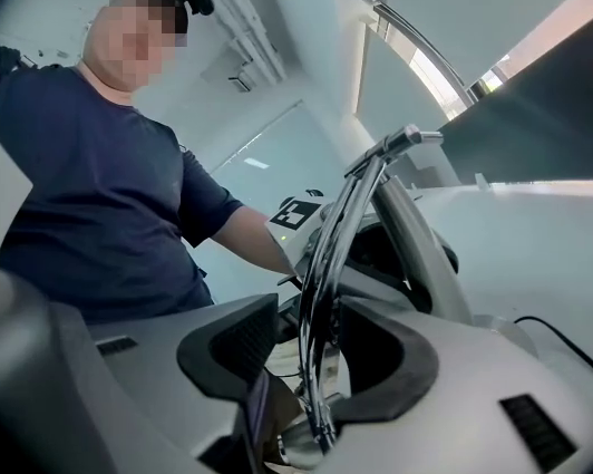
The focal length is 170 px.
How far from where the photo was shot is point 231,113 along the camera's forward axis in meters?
2.137

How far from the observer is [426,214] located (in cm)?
56.0

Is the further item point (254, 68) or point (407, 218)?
point (254, 68)

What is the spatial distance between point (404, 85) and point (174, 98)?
11.412 feet

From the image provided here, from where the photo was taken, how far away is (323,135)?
188.4cm

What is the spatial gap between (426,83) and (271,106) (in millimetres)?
2099

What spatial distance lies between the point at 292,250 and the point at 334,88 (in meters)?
1.941

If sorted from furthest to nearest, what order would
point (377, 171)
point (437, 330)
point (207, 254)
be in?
point (207, 254) → point (377, 171) → point (437, 330)

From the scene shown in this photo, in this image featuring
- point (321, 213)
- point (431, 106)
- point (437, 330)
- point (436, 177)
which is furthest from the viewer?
point (436, 177)

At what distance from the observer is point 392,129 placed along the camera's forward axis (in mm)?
1099

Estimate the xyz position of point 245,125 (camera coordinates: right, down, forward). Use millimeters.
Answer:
(-781, -1617, 2137)

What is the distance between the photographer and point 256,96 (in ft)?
6.474

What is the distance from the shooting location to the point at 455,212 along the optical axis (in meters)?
0.415

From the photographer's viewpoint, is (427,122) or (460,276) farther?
(427,122)

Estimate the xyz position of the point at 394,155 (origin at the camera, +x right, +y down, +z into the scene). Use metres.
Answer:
(0.044, -0.037, 0.064)

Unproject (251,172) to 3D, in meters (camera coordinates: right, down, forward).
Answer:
(-0.663, -0.917, 2.291)

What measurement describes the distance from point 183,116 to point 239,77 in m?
1.349

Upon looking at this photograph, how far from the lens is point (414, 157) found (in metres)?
1.065

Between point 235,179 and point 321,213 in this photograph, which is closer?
point 321,213

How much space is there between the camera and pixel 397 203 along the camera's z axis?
0.249 feet

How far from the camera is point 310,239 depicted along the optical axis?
18.5 cm

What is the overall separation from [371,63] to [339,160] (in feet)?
4.018

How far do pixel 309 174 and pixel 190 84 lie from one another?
2719 millimetres
